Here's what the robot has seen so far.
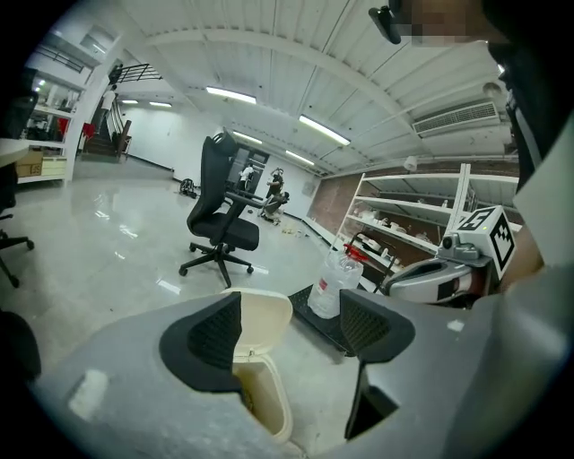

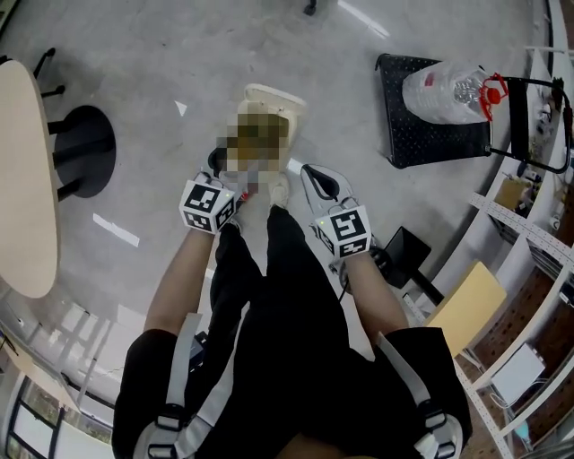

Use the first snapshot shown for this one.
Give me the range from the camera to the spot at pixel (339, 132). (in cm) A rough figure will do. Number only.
287
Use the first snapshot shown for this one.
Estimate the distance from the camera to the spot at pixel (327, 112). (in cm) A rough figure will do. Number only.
233
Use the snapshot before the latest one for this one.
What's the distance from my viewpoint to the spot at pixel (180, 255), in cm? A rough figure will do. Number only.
102
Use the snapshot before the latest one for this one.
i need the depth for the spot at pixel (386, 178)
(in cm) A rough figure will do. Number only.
197
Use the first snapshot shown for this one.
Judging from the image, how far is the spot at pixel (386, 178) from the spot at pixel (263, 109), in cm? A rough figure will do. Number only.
336
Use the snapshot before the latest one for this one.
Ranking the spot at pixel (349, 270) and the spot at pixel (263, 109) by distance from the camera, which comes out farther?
spot at pixel (263, 109)
